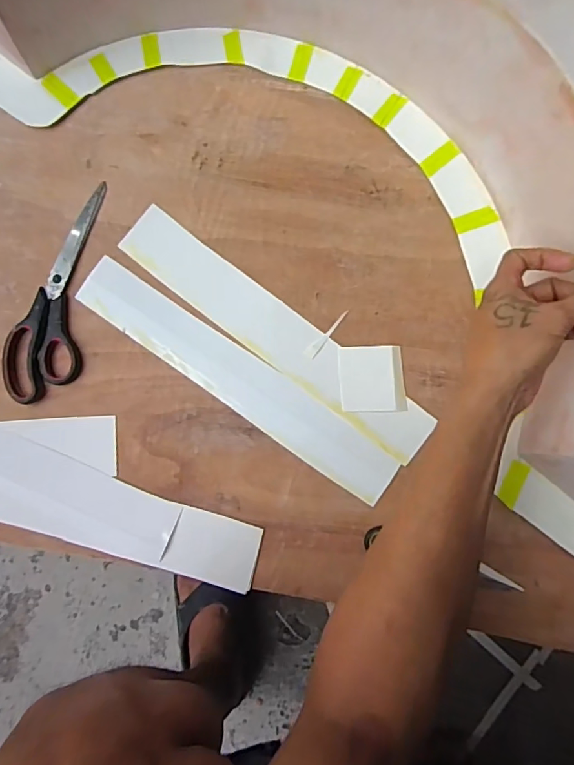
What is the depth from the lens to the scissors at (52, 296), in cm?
49.3
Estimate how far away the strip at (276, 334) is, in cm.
48.5
